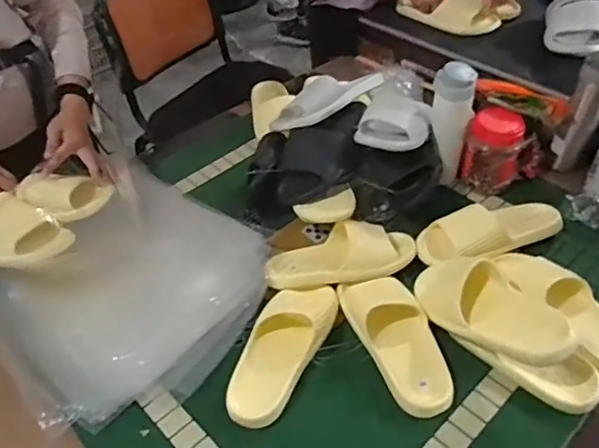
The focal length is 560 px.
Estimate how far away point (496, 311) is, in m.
0.716
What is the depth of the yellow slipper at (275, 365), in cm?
77.0
